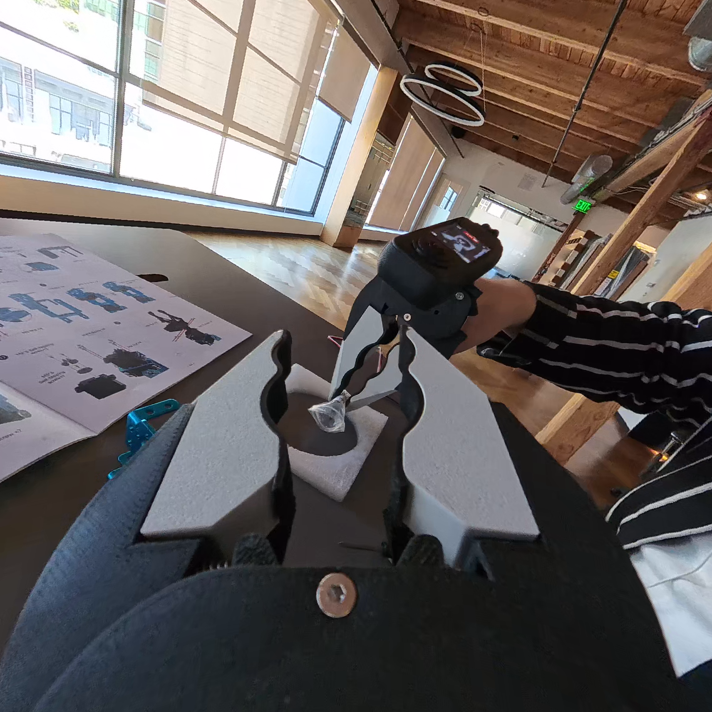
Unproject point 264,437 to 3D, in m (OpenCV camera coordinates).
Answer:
(-0.022, 0.020, 0.081)

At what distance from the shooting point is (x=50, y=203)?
8.369 feet

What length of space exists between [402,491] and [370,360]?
0.40 m

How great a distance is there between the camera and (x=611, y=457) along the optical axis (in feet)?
10.94

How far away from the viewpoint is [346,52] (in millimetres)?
4627

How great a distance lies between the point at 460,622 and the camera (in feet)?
0.15

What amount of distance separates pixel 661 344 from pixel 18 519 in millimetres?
508

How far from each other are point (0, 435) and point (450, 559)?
0.25 m

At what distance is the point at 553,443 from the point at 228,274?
2323 mm

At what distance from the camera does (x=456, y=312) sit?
254 millimetres

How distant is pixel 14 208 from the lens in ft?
7.82

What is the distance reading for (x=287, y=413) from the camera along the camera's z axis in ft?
1.02

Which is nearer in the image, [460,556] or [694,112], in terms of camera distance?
[460,556]

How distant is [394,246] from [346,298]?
394.9 centimetres

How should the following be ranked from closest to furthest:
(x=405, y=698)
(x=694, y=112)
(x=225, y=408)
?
(x=405, y=698) → (x=225, y=408) → (x=694, y=112)

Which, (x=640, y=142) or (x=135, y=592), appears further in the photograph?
(x=640, y=142)

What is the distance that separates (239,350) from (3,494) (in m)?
0.22

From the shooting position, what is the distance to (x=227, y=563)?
0.215 feet

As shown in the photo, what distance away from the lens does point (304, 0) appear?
150.23 inches

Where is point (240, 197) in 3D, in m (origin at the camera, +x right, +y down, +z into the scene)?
(-1.608, -2.195, 4.646)

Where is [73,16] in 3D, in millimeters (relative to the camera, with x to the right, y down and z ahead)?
(-2074, -2481, 2438)

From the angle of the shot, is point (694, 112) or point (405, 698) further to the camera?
point (694, 112)

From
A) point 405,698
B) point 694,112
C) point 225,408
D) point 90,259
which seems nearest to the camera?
point 405,698
